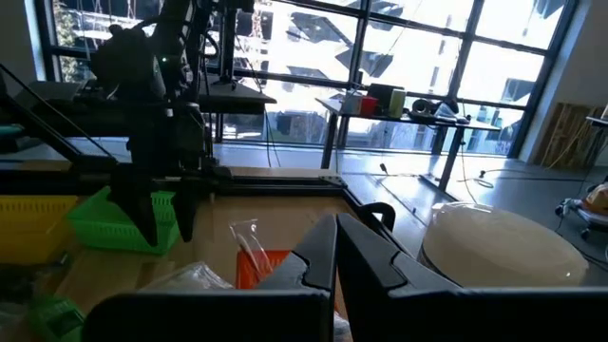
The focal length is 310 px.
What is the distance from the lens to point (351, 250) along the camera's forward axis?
8.0 centimetres

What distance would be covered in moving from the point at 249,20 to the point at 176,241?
3238 millimetres

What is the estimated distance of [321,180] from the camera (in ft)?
2.604

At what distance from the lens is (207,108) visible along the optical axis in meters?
1.061

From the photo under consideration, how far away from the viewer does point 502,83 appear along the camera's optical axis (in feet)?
14.114

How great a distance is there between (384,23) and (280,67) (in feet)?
4.310

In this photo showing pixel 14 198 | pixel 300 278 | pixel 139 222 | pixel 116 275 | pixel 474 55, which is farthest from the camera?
pixel 474 55

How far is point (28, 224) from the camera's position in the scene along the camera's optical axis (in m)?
0.460

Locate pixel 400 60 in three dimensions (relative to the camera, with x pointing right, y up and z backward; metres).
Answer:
(1.107, 1.343, -3.734)

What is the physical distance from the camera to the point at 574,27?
417.0 centimetres

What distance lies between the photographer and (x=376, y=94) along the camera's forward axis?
100.09 inches

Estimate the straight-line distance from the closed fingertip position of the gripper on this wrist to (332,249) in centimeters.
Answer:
3.4

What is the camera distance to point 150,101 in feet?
1.180

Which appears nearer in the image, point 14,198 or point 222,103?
point 14,198

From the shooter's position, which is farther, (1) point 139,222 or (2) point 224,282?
(2) point 224,282

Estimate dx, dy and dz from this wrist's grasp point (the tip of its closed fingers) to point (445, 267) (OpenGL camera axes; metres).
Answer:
(0.087, -0.051, -0.110)

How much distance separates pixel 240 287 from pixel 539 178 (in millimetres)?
4914

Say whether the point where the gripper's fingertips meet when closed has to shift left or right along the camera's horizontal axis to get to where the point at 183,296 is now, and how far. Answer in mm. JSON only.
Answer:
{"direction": "left", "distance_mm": 25}

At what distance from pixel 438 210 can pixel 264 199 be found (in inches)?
19.19

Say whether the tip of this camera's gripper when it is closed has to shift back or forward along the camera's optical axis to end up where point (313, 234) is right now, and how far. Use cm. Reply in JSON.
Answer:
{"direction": "back", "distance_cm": 2.4}

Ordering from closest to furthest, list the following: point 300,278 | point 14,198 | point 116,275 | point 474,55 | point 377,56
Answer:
1. point 300,278
2. point 116,275
3. point 14,198
4. point 377,56
5. point 474,55

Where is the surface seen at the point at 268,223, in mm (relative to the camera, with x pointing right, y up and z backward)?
(-81, -104, -599)

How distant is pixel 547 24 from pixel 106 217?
18.212 ft

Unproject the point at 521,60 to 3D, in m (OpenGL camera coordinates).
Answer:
(2.966, 1.544, -4.260)

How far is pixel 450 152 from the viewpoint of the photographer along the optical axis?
3100 mm

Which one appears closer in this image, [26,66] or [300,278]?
[300,278]

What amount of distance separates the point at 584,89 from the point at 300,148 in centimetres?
429.1
